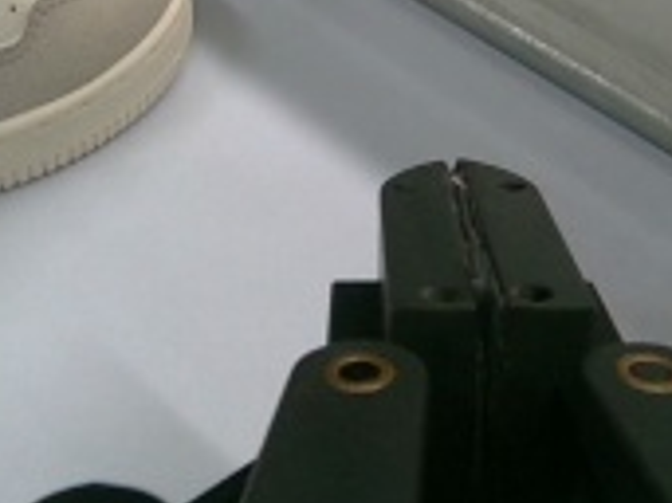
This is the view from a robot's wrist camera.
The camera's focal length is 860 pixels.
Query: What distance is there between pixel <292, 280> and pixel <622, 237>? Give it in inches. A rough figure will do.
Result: It comes to 3 in.
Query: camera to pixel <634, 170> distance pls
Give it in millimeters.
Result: The depth is 204 mm.
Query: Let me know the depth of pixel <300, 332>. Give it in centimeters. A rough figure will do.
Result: Approximately 17 cm.
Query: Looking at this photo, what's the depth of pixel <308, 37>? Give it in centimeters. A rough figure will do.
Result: Roughly 22 cm from the viewpoint.
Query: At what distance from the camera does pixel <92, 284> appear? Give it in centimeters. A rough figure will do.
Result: Pixel <92, 284> sits about 17 cm away.
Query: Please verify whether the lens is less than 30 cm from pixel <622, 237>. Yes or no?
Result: yes
